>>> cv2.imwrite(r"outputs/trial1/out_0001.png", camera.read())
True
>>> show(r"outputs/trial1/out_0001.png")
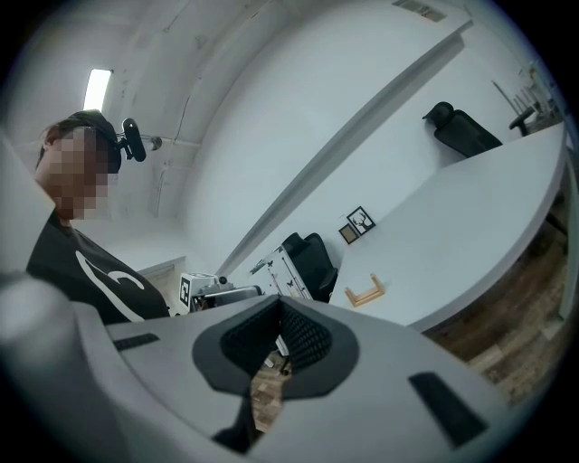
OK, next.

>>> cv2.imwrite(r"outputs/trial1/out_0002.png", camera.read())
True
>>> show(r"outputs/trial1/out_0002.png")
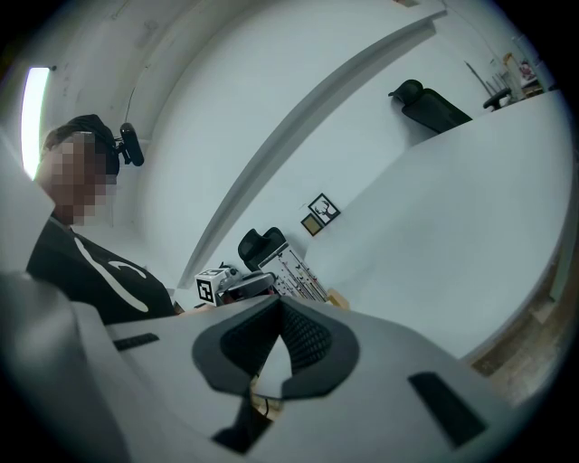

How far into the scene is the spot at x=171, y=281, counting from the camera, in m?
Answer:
1.74
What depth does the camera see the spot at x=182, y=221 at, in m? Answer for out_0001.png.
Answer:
2.29
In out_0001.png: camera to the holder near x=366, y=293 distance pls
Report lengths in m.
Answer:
0.35
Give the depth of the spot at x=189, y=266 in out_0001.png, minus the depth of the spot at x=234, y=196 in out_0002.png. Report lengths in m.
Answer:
1.01
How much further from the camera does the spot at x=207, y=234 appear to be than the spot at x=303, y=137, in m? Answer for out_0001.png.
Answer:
0.93
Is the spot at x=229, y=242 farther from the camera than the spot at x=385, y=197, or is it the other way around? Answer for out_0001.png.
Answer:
spot at x=229, y=242
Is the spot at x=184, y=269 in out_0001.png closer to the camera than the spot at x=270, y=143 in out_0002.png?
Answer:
No.
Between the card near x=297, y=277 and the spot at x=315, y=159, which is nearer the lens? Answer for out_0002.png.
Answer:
card near x=297, y=277
